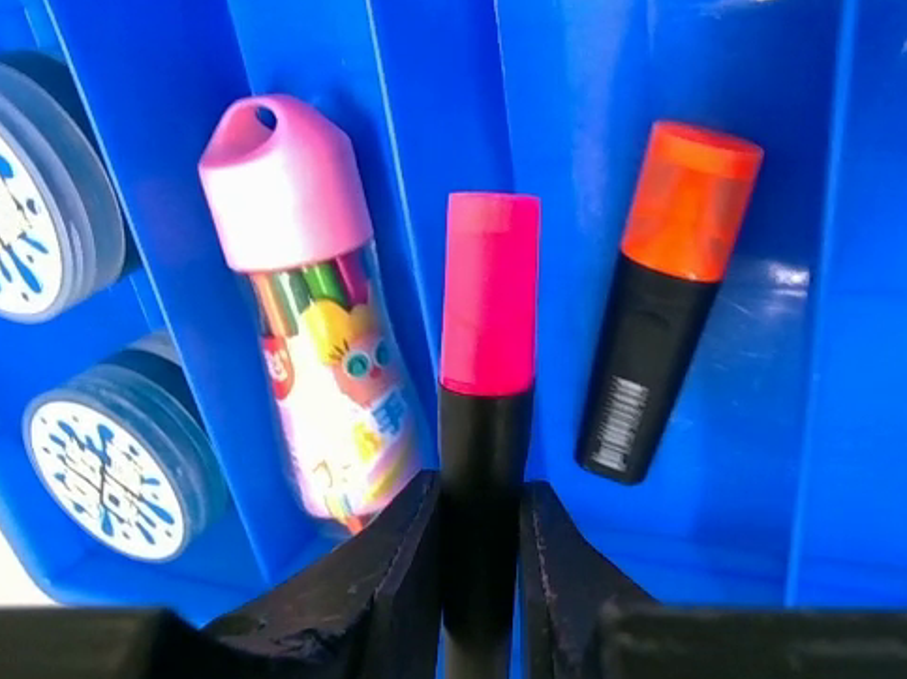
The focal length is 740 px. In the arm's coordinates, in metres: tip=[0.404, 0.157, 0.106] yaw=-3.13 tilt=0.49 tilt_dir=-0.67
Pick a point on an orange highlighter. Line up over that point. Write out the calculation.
Orange highlighter: at (697, 173)
Spot straight below the gripper: (595, 336)
Gap right in the image ~ 0.023 m
Gap up in the image ~ 0.049 m
Image right, in the arm's axes = (cos(yaw), sin(yaw)) = (cos(-3.13), sin(-3.13)) = (-1.000, -0.012)
Image up, in the arm's axes = (-sin(yaw), cos(yaw)) = (0.012, -1.000)
Move = gap right * image right + gap up * image up = 0.023 * (-1.000, -0.012) + 0.049 * (0.012, -1.000) = (-0.022, -0.049) m
Goal = tip + move = (0.404, 0.157) + (-0.022, -0.049) = (0.382, 0.108) m
Distance to move = sqrt((-0.022)**2 + (-0.049)**2) = 0.054 m
Lined up before the move (within 0.02 m)? 0.054 >= 0.02, so no
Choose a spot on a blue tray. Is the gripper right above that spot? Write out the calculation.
Blue tray: at (891, 439)
Spot straight below the gripper: (595, 336)
Gap right in the image ~ 0.082 m
Gap up in the image ~ -0.022 m
Image right, in the arm's axes = (cos(yaw), sin(yaw)) = (cos(-3.13), sin(-3.13)) = (-1.000, -0.012)
Image up, in the arm's axes = (-sin(yaw), cos(yaw)) = (0.012, -1.000)
Move = gap right * image right + gap up * image up = 0.082 * (-1.000, -0.012) + (-0.022) * (0.012, -1.000) = (-0.082, 0.021) m
Goal = tip + move = (0.404, 0.157) + (-0.082, 0.021) = (0.322, 0.178) m
Distance to move = sqrt((-0.082)**2 + 0.021**2) = 0.085 m
Lined up (within 0.02 m)? 0.085 >= 0.02, so no
